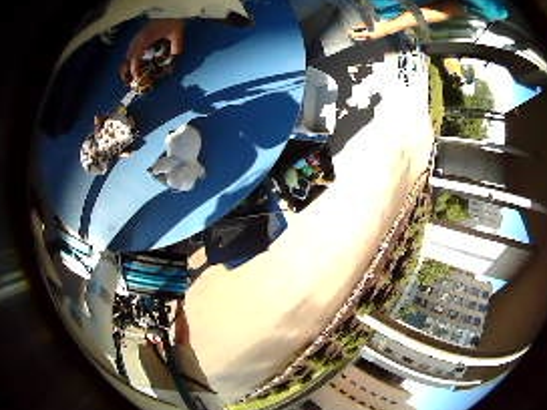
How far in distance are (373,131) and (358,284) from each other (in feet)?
12.163

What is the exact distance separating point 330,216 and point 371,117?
5.802ft

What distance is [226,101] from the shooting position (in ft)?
1.119

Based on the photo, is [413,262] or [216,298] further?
[413,262]

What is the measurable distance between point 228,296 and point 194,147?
1655 millimetres

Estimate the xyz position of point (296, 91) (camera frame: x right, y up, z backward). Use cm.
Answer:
(6.6, 38.2, -41.9)

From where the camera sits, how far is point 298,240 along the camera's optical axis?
1760 millimetres

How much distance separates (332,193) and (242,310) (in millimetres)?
1836

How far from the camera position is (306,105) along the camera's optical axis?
795 millimetres

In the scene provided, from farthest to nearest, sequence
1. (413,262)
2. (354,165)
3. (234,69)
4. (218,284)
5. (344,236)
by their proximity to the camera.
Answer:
(413,262) > (344,236) > (354,165) > (218,284) > (234,69)

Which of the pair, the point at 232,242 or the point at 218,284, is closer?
the point at 232,242

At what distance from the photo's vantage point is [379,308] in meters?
3.762

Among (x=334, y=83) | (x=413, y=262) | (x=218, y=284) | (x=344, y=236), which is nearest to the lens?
(x=334, y=83)

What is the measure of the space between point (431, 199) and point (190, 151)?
28.236 feet

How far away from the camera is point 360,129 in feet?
5.894

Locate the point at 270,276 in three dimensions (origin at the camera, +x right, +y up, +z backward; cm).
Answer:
(-5.2, -81.9, -170.0)

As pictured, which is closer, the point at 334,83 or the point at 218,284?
the point at 334,83

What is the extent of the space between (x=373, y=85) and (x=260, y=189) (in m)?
2.760

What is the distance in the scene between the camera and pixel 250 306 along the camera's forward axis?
168.7 cm

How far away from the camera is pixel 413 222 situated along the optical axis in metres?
4.117

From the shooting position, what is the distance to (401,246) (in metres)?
3.847

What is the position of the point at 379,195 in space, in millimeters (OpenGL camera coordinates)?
(2155, 123, -2642)

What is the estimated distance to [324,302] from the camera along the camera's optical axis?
8.637ft
